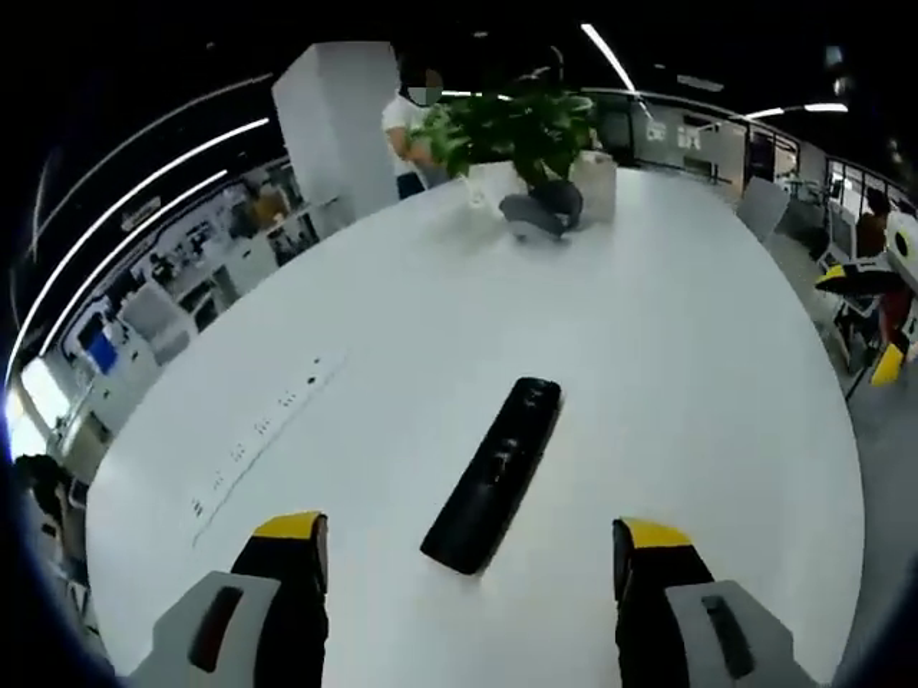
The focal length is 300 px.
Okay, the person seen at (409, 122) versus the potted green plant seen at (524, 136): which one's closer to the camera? the potted green plant
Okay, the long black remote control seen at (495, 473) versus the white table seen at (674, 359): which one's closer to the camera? the long black remote control
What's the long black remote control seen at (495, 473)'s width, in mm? 42 millimetres
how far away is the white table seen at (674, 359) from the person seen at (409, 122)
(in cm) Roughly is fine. 143 centimetres
